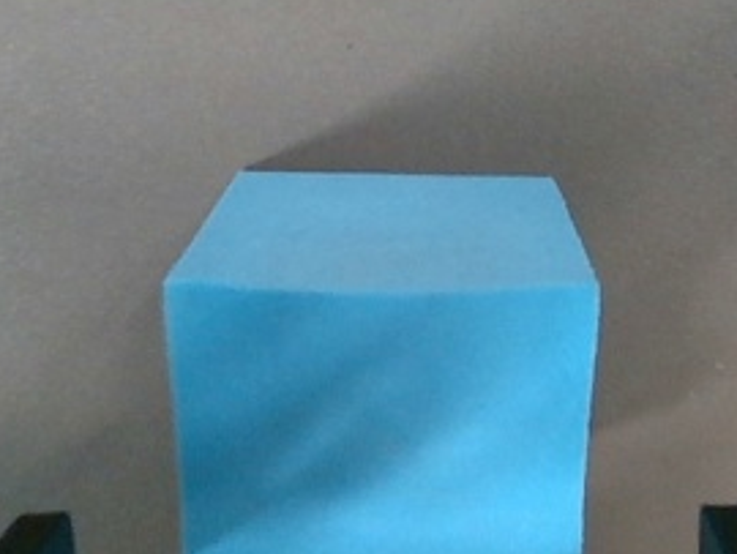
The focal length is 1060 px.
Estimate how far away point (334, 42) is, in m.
0.199
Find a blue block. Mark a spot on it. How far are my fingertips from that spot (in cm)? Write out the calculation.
Where the fingertips would meet: pixel (390, 528), depth ≈ 16.4 cm
Blue block: pixel (383, 337), depth ≈ 13.4 cm
Ahead = object depth − fingertip depth = 13.4 − 16.4 = -3.0 cm
Right of the fingertips ≈ 0.1 cm
Down from the fingertips ≈ -3.5 cm
Straight-line distance = √(ahead² + right² + down²) = √((-3.0)² + 0.1² + (-3.5)²) = 4.6 cm
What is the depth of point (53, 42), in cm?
19.8
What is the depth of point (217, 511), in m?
0.138
